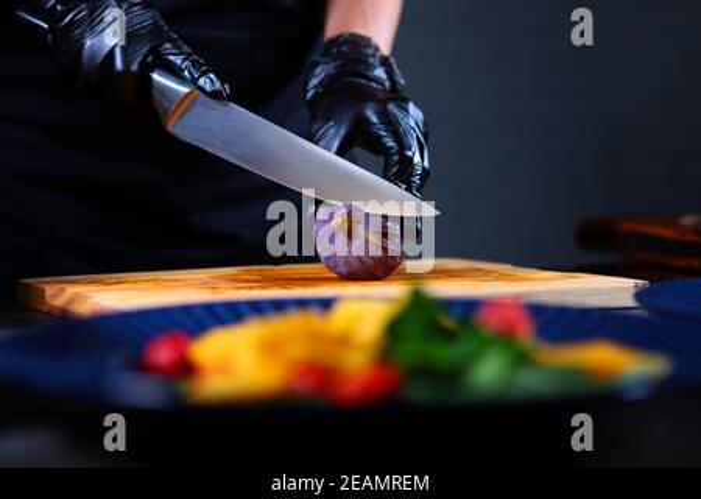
The sliced yellow mango at [598, 359] — how long is it?
a) 1.0 inches
b) 2.2 inches
b
Longest visible extent of the red cherry tomato at [365, 385]?
a) 2.6 inches
b) 11.6 inches
c) 1.2 inches
d) 5.5 inches
c
For the red cherry tomato at [365, 385] and the blurred wooden object at [318, 283], which is farther from the camera?
a) the red cherry tomato
b) the blurred wooden object
b
What distance separates the sliced yellow mango at [598, 359] from the camera?
a) 29.6 inches
b) 51.1 inches
a
